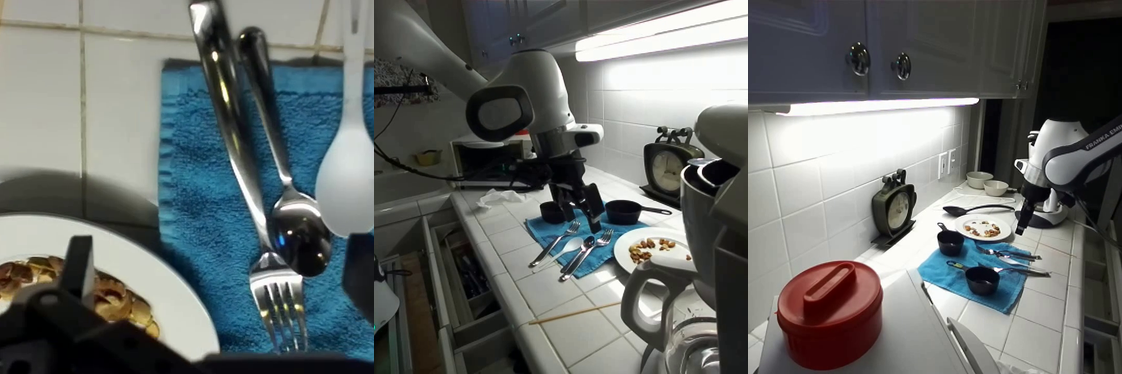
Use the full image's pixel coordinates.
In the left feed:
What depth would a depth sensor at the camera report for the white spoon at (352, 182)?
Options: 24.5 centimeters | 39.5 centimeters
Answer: 24.5 centimeters
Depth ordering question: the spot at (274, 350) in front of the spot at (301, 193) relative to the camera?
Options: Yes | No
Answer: No
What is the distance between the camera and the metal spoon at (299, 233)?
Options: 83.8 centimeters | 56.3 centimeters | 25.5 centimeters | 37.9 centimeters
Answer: 25.5 centimeters
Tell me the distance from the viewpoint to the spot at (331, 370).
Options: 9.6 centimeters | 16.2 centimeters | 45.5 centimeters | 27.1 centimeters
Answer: 9.6 centimeters
